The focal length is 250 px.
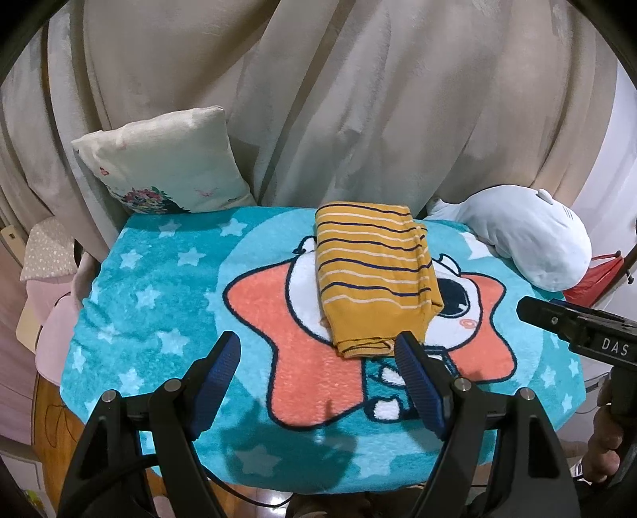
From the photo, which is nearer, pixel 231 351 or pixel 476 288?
pixel 231 351

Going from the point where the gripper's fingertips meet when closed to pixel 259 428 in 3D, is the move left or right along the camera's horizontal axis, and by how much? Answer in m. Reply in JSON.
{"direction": "left", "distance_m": 0.075}

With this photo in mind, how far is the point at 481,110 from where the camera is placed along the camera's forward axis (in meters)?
0.319

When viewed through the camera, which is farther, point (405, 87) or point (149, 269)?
point (149, 269)

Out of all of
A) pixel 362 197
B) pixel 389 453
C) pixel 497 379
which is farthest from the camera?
pixel 362 197

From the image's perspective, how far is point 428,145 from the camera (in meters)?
0.397

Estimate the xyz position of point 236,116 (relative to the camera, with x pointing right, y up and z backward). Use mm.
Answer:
(-148, 274, -365)

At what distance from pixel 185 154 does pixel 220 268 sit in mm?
204

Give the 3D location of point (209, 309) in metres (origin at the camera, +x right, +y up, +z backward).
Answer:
(-0.172, -0.066, -0.357)

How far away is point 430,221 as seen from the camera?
51.7 centimetres

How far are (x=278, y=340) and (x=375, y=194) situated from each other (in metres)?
0.378

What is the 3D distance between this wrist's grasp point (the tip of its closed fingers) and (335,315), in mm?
193

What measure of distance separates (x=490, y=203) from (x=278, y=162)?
0.478m

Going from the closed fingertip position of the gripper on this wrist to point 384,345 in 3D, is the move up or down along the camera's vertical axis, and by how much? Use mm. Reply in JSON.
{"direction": "down", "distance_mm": 70}

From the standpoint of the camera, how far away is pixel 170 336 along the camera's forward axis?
1.057 ft

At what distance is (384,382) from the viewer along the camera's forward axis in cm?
30.4

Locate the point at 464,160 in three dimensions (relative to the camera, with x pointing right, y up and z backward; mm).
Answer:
(321, 234, -427)

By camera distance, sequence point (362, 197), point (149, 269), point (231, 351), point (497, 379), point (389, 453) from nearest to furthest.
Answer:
1. point (231, 351)
2. point (389, 453)
3. point (497, 379)
4. point (149, 269)
5. point (362, 197)

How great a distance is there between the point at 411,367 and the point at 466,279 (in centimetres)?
39.5

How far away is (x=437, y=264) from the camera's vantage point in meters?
0.438

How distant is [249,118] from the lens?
1.208ft

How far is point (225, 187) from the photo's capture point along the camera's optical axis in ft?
1.411

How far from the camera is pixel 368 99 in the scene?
0.345 metres

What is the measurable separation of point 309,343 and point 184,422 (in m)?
0.282

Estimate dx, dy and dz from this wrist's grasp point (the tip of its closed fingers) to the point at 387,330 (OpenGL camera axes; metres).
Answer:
(0.094, -0.050, -0.183)

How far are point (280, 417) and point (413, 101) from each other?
533 mm

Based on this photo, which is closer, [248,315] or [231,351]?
[231,351]
